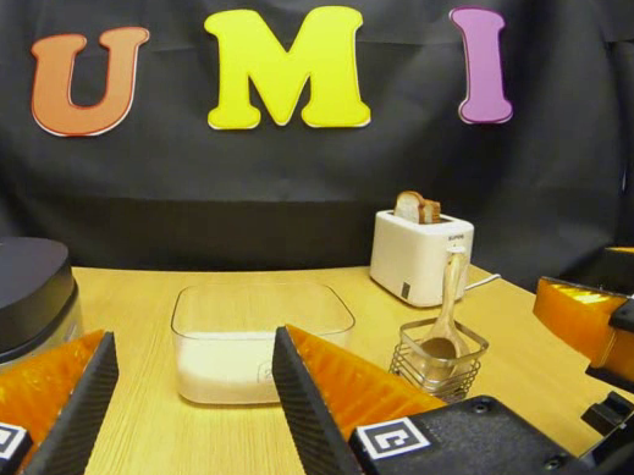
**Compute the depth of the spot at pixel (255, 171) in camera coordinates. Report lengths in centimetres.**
75.6 cm.

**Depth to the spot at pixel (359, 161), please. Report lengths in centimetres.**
77.0 cm.

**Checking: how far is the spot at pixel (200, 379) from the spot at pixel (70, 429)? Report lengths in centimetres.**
27.2 cm.

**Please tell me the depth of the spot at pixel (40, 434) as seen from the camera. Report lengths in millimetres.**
68 mm.

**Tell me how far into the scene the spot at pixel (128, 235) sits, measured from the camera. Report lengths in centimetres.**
76.5 cm.

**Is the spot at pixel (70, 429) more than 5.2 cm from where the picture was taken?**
Yep.

